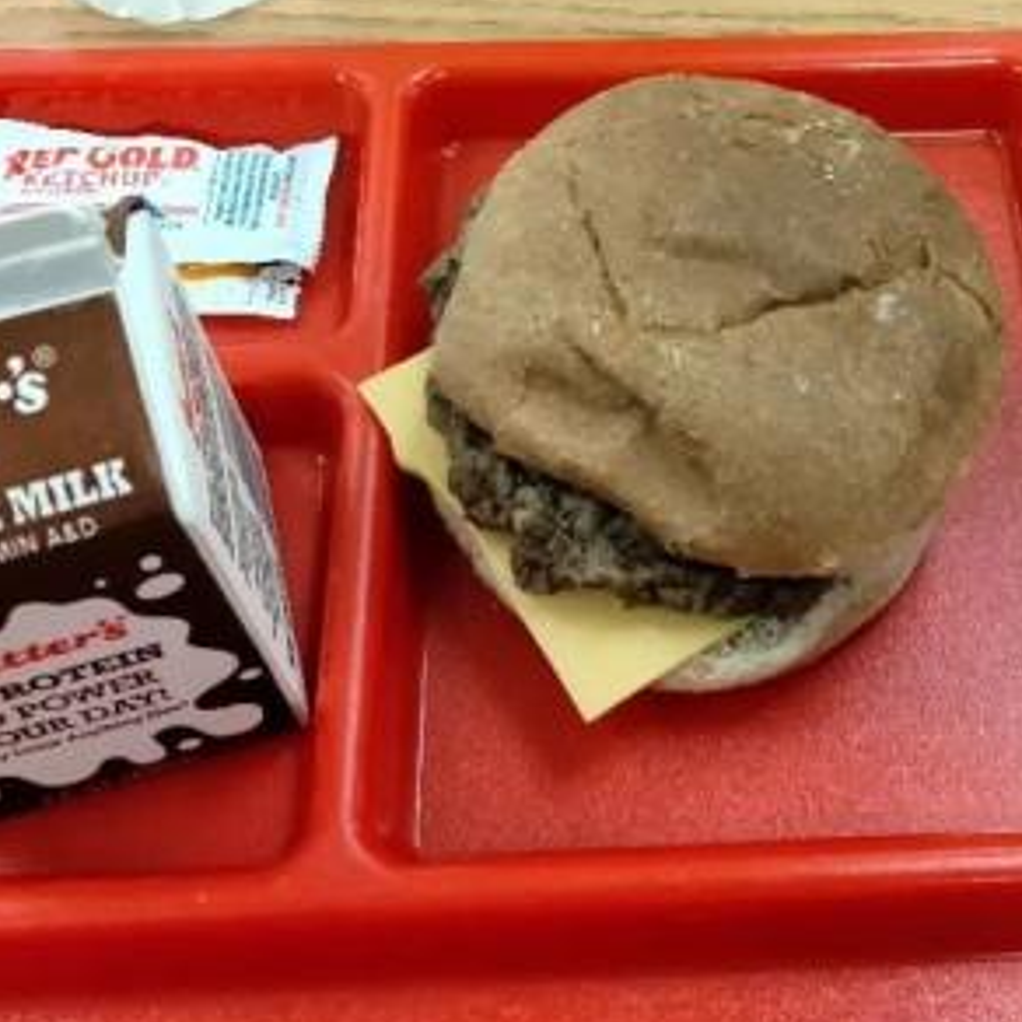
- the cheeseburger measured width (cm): 9.7
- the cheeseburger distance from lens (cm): 38.1
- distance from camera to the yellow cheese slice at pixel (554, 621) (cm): 39.4
